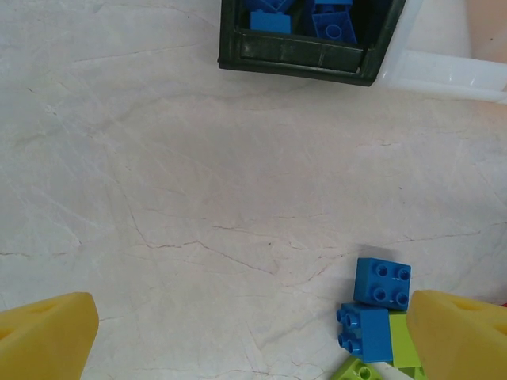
Question: If a robot sorting these two by position mixed up its rule and ordered them right-to-left instead of left-to-right, which comes first, the blue lego @ column 383, row 280 or the blue brick @ column 277, row 23?
Answer: the blue lego

Question: To swap the places of the blue lego @ column 383, row 280 and the blue brick @ column 277, row 23, which way in the image must the blue brick @ column 277, row 23 move, right or left?
Answer: right

